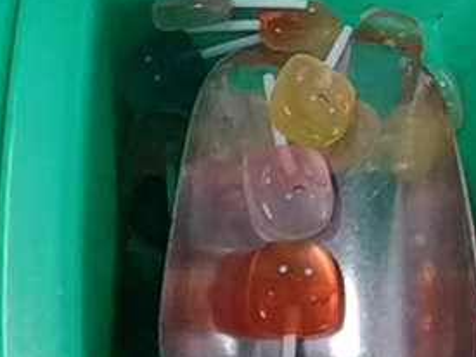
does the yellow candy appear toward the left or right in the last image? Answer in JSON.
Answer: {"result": "right"}
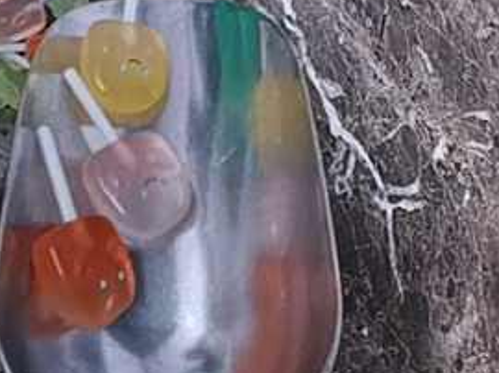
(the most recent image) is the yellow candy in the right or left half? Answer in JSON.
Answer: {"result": "left"}
